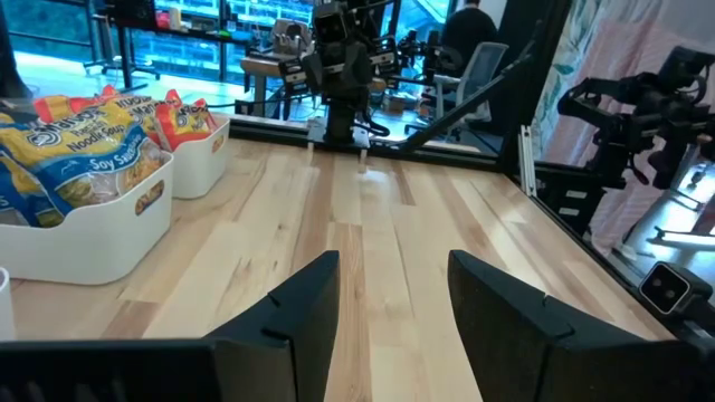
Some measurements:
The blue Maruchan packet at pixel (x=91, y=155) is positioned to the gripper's left.
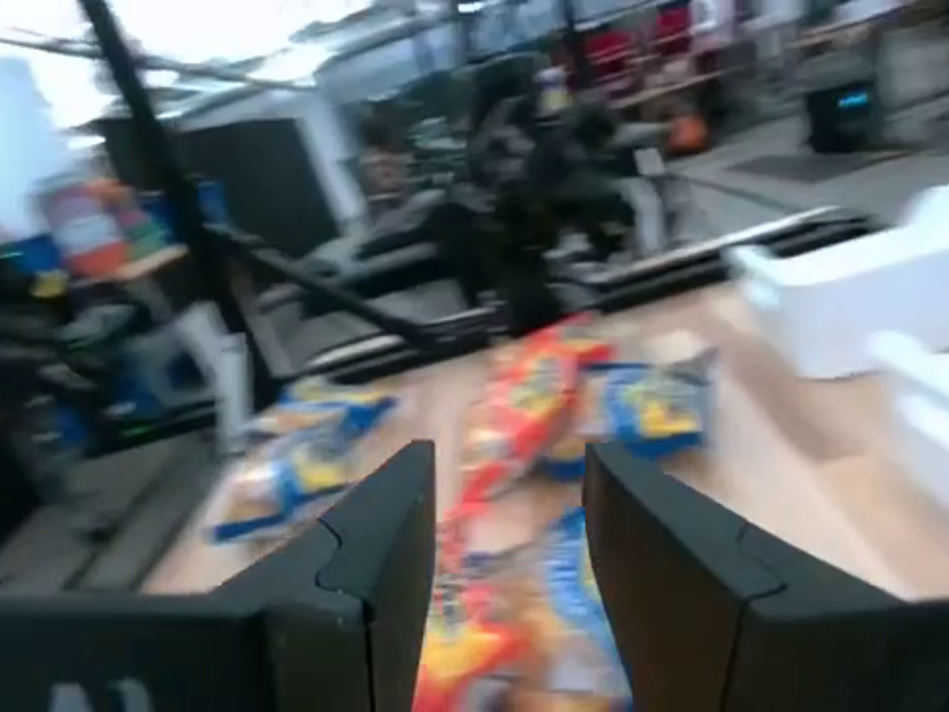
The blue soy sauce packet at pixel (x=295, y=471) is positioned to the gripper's left.
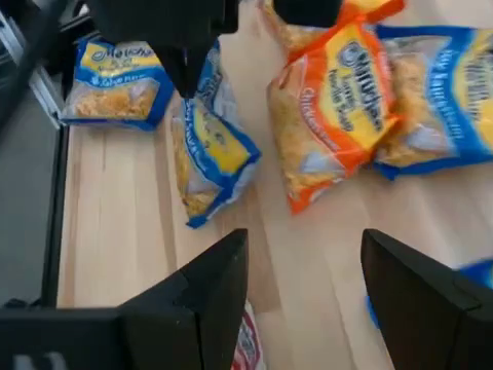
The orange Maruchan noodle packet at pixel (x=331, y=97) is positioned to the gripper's right.
